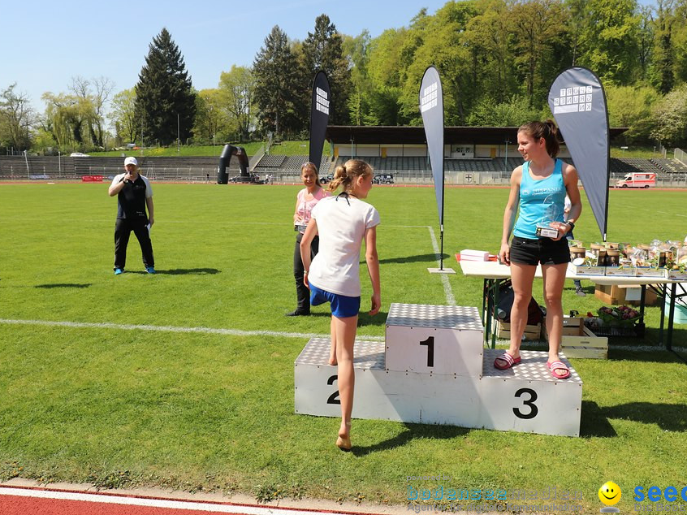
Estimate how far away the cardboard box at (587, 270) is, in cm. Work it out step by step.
Opposite edges: (568, 268), (605, 272)
Actual size ≈ 34.9 cm
Size in pixels = √((605 - 568)² + (272 - 268)²) = 37 px
Focal length ≈ 500 px
Depth = focal length × actual size / size in pixels = 500 × 34.9 / 37 = 471.6 cm
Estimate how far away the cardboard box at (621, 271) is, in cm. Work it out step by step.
Opposite edges: (605, 271), (636, 271)
Actual size ≈ 29.3 cm
Size in pixels = 636 - 605 = 31 px
Depth = focal length × actual size / size in pixels = 500 × 29.3 / 31 = 472.6 cm
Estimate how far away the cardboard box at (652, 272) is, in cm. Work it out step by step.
Opposite edges: (635, 271), (666, 272)
Actual size ≈ 28.3 cm
Size in pixels = √((666 - 635)² + (272 - 271)²) = 31 px
Depth = focal length × actual size / size in pixels = 500 × 28.3 / 31 = 456.5 cm
